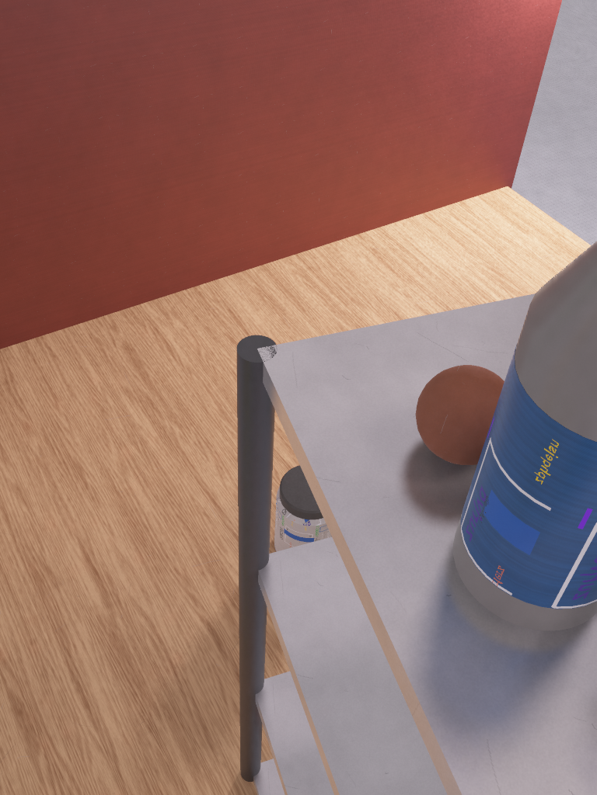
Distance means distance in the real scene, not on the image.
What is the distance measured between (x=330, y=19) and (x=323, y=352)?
857 mm

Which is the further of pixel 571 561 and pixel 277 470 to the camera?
pixel 277 470

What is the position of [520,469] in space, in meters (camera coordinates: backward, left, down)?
(-0.236, -0.065, 0.021)

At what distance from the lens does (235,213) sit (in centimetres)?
120.4

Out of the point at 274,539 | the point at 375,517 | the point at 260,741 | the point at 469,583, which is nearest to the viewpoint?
the point at 469,583

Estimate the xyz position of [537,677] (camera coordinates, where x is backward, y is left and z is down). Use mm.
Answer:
(-266, -79, 92)

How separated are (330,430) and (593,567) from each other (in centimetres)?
12.4

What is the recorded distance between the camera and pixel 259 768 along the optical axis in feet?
2.413

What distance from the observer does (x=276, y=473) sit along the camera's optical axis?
3.295 feet

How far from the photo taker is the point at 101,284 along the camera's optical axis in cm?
115.8

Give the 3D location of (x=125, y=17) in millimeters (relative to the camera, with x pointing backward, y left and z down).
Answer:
(-931, 200, -439)

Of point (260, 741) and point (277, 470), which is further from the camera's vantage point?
point (277, 470)

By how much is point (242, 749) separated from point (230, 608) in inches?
7.52

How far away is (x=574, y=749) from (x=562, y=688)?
0.065 ft

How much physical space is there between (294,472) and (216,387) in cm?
27.8

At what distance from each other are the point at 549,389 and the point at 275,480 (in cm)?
79.6

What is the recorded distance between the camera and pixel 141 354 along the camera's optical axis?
3.751ft

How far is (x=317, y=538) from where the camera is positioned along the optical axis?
0.861 meters

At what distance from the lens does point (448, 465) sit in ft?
1.076

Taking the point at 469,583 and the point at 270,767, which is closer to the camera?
the point at 469,583

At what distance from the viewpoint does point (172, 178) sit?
1106 millimetres

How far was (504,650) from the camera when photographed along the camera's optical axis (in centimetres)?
27.2

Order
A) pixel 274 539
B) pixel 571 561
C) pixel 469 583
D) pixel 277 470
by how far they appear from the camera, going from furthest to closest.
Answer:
pixel 277 470 > pixel 274 539 > pixel 469 583 > pixel 571 561
